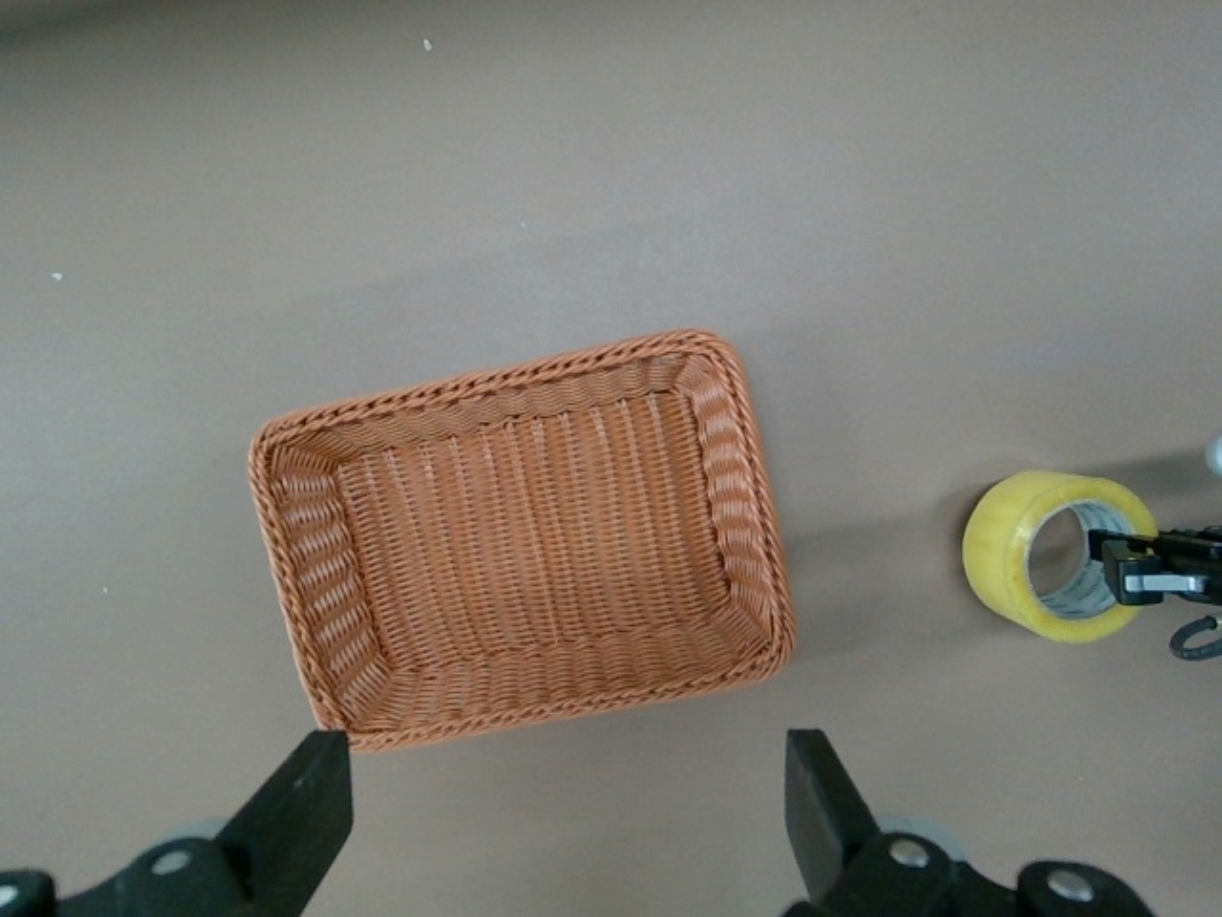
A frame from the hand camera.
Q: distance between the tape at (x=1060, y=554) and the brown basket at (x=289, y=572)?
559 mm
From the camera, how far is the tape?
550 mm
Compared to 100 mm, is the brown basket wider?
yes
